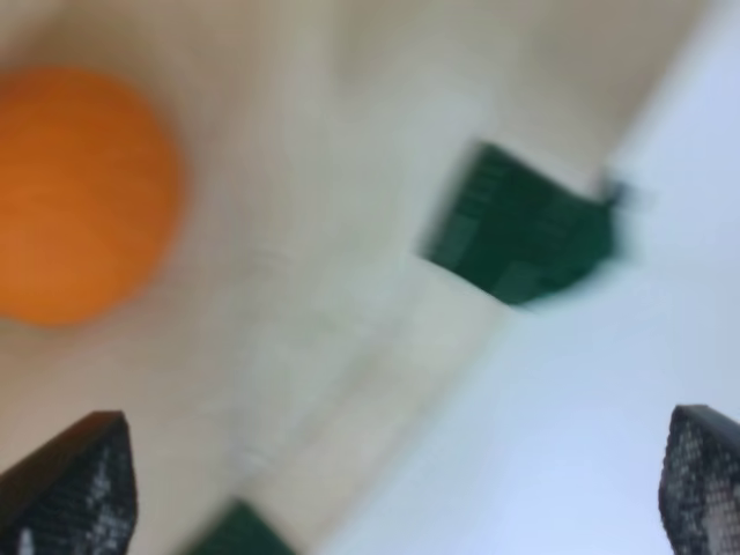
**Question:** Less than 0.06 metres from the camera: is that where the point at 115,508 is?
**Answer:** No.

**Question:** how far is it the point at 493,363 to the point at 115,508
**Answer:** 0.146 metres.

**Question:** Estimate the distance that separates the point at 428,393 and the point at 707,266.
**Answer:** 0.100 metres.

